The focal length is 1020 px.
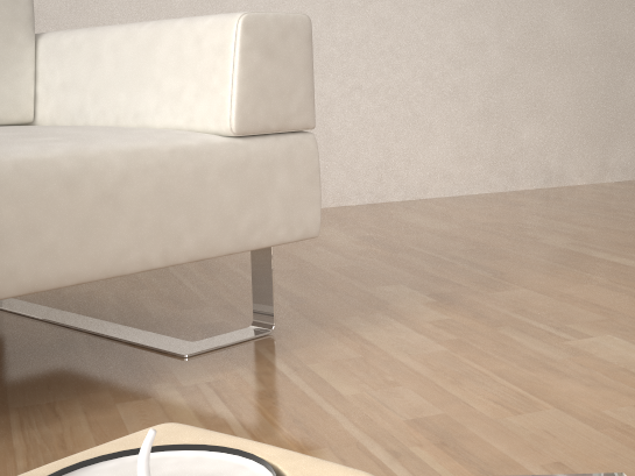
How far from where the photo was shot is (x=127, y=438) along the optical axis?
245mm

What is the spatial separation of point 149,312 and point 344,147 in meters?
1.63

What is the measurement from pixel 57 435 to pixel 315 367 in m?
0.42

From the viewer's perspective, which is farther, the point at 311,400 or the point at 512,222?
the point at 512,222

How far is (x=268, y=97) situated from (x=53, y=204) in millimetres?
409

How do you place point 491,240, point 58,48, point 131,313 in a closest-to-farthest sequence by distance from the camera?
1. point 58,48
2. point 131,313
3. point 491,240

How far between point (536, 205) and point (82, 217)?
226 cm

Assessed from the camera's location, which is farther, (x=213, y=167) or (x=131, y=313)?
(x=131, y=313)

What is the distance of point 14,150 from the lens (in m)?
1.42

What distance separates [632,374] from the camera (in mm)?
1553

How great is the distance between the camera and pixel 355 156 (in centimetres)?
367

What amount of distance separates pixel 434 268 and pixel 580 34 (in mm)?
1846

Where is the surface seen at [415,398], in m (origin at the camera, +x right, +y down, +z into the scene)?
(0.14, 0.23, 1.51)

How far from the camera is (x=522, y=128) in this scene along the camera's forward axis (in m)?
3.87

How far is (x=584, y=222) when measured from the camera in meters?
3.03

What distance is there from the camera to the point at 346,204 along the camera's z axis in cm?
368

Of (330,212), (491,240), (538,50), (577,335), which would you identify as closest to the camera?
(577,335)

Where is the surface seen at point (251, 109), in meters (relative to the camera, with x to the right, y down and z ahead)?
(-0.11, -0.21, 1.65)

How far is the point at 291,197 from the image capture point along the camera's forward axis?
1.73 m

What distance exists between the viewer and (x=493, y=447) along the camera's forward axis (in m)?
1.30

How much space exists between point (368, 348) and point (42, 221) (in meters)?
0.62

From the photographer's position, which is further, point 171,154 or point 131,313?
point 131,313

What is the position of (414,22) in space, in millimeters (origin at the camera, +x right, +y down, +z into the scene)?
(352, -787, 3670)
